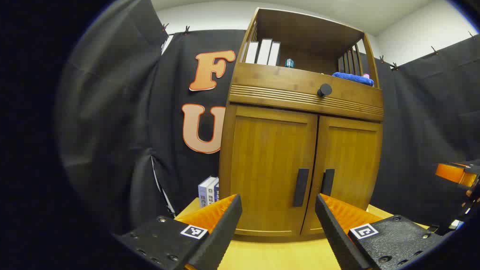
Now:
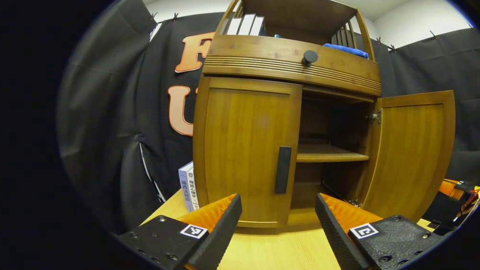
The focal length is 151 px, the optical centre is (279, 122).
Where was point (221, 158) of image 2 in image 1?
[246, 178]
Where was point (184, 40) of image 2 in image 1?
[198, 57]
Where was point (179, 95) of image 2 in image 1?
[193, 113]
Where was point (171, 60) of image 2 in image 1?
[184, 76]
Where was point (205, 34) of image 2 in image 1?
[219, 52]
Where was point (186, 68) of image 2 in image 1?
[200, 86]
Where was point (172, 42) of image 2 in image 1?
[185, 58]
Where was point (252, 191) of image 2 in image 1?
[272, 205]
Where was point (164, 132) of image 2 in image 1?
[176, 147]
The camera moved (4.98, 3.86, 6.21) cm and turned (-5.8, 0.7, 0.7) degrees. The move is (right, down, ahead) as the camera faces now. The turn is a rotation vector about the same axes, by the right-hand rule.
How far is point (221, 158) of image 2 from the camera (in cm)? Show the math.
Same point in image 1: (246, 178)
Lens distortion: too large to triangulate
Depth ~ 35.7 cm
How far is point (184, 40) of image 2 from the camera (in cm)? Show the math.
Same point in image 1: (198, 57)
Lens distortion: too large to triangulate
Depth ~ 67.7 cm
